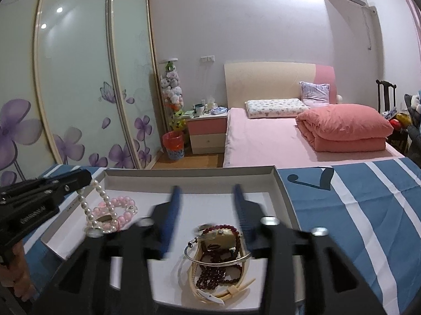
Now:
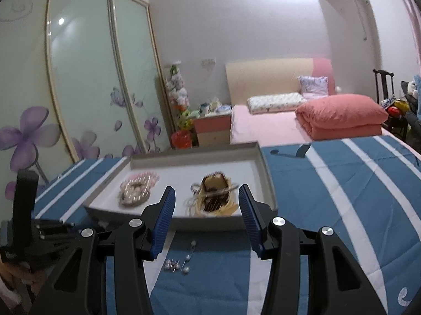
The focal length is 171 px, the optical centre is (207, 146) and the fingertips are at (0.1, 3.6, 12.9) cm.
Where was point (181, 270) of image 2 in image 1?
out of view
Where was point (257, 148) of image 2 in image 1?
[273, 175]
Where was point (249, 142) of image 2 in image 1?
[262, 166]
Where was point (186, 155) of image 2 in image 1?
[176, 177]
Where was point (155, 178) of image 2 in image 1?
[132, 211]
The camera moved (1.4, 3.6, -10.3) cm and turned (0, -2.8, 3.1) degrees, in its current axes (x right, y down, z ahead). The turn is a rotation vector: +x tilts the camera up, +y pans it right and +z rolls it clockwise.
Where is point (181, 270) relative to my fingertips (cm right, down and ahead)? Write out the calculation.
In image 1: out of view, so can't triangulate
Estimated depth ≈ 15.6 cm
Right of the camera ≈ -3.0 cm
Down from the camera ≈ 14.2 cm
Offset = (right, down, depth) − fingertips = (-3.0, 14.2, 15.6) − (0.1, 3.6, 12.9) = (-3.1, 10.6, 2.7) cm
Would closing now pinch that exact spot? no
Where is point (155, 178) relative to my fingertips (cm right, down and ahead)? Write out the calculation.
In image 1: (132, 211)
Lens distortion: too large to triangulate
Estimated depth ≈ 34.2 cm
Right of the camera ≈ -10.8 cm
Down from the camera ≈ 6.7 cm
Offset = (right, down, depth) − fingertips = (-10.8, 6.7, 34.2) − (0.1, 3.6, 12.9) = (-10.9, 3.1, 21.3) cm
Would closing now pinch that exact spot? no
